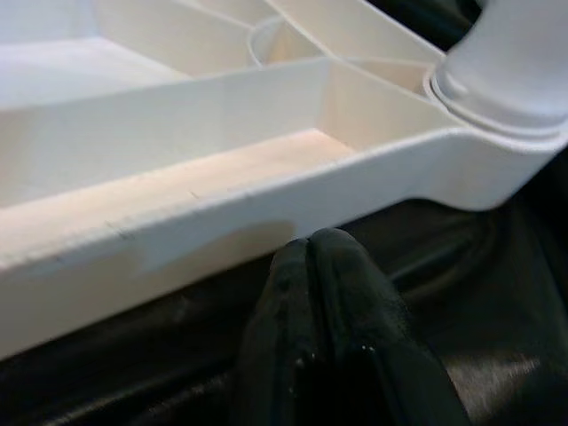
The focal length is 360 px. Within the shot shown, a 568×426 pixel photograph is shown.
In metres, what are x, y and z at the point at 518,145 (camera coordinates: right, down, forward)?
(0.084, -0.023, 0.128)

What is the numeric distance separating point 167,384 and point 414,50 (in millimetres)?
171

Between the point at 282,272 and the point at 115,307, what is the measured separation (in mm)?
56

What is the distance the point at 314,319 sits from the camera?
6.2 centimetres

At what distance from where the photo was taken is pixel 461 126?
5.06 inches

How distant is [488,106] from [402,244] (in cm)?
5.9

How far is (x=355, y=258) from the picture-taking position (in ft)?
0.24

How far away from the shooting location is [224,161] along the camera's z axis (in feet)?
0.52

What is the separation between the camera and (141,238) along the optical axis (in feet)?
0.26

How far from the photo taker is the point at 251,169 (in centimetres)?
15.6

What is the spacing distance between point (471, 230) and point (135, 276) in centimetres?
13.3

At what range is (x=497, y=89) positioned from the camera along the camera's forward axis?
126mm

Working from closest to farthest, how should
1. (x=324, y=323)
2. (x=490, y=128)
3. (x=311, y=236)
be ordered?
(x=324, y=323) → (x=311, y=236) → (x=490, y=128)

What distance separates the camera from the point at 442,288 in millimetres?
130

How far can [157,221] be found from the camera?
0.08 meters

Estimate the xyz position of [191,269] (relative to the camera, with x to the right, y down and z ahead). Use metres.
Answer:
(-0.027, 0.018, 0.104)

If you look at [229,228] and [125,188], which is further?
[125,188]

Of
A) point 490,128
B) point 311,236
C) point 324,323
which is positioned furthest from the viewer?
point 490,128

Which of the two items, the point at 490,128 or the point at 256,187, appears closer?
the point at 256,187

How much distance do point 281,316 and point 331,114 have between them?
13.3 cm

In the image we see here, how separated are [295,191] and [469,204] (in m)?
0.10

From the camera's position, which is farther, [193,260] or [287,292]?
[193,260]

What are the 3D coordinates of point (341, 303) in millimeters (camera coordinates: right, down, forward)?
(10, 16, 63)
